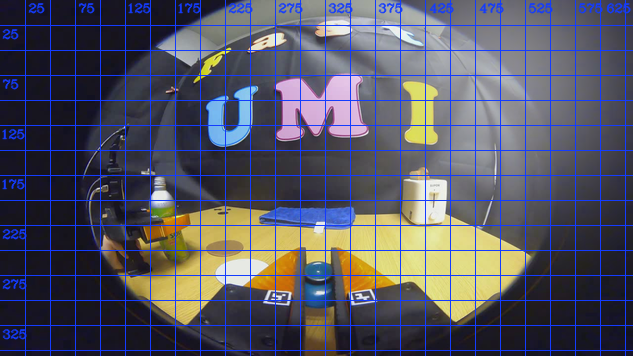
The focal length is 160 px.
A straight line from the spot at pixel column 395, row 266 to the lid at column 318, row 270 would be 24 centimeters long.
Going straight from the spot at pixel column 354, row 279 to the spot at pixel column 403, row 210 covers 62 centimeters.
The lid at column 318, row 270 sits 10 centimeters from the camera.
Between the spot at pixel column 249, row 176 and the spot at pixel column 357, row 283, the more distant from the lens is the spot at pixel column 249, row 176.
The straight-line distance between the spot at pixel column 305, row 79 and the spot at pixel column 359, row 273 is 77 centimeters.
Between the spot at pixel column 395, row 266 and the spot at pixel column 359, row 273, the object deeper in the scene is the spot at pixel column 395, row 266.
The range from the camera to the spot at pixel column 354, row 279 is 8 centimeters.
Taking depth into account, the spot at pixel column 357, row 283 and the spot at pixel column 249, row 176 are 76 centimeters apart.
